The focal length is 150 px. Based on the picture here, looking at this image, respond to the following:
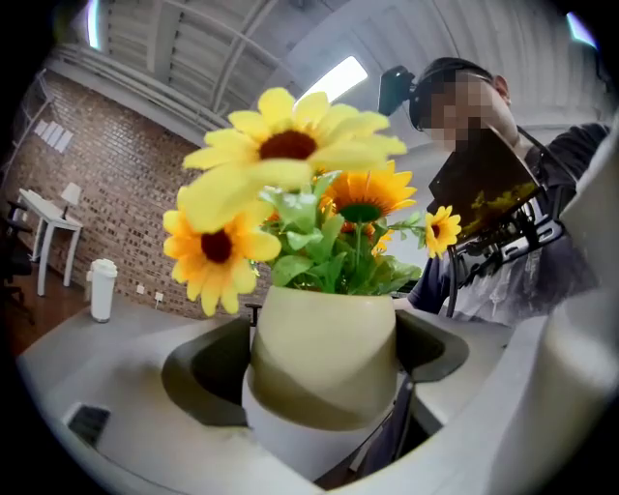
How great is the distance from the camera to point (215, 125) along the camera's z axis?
4.144 feet

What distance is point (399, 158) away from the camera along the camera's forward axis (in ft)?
4.102

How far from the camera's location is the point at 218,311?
1.581 m

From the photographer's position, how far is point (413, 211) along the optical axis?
1.531 meters

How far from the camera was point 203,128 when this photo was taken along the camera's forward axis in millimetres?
1241

